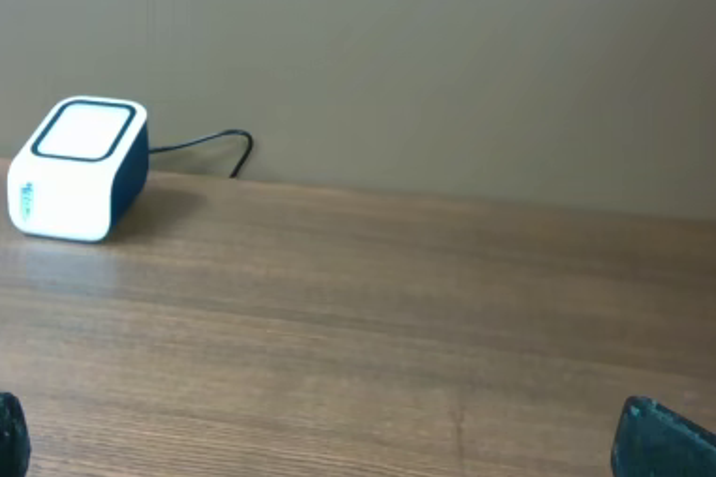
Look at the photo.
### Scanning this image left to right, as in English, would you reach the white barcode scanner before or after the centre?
before

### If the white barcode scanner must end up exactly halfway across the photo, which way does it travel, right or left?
right

